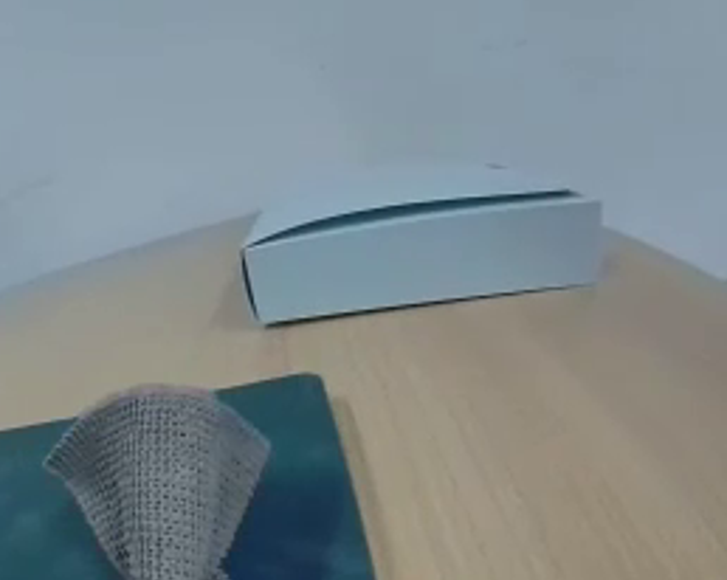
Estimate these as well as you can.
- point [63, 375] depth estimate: 27.8 cm
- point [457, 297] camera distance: 31.5 cm
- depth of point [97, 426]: 9.0 cm
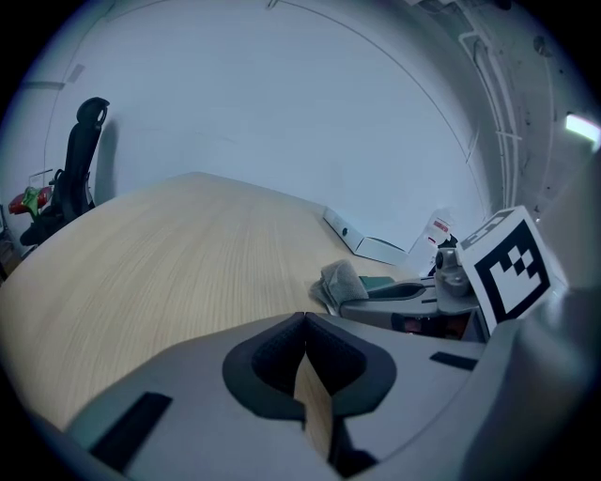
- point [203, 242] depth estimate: 21.5 cm
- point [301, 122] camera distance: 74.0 cm
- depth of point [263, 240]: 29.4 cm
